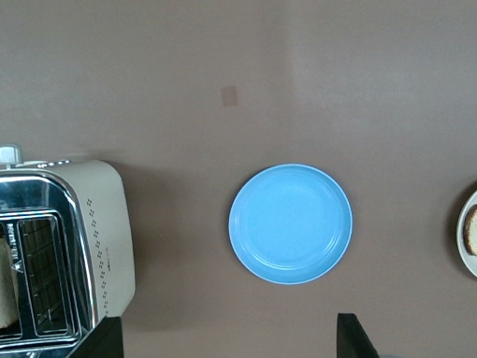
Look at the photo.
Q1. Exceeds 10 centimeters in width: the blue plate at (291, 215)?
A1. yes

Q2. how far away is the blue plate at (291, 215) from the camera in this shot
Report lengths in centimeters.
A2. The camera is 59.2 centimeters from the blue plate at (291, 215).

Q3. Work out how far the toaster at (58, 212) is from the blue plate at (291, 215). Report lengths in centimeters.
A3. Roughly 33.8 centimeters in a straight line.

